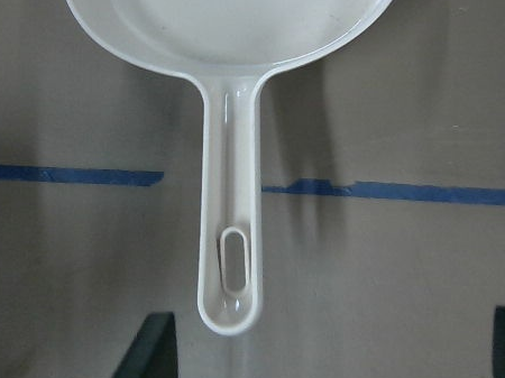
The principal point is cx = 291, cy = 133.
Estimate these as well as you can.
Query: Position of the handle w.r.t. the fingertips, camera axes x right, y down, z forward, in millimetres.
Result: (-37, -46, 77)
